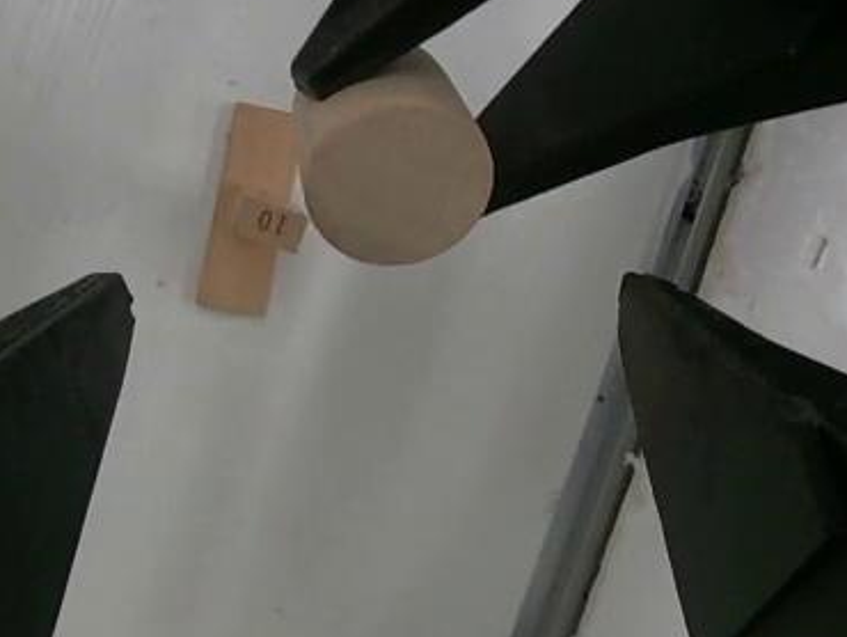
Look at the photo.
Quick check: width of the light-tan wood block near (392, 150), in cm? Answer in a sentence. It's about 2.9 centimetres across.
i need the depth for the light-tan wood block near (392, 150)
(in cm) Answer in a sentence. The depth is 13.8 centimetres.
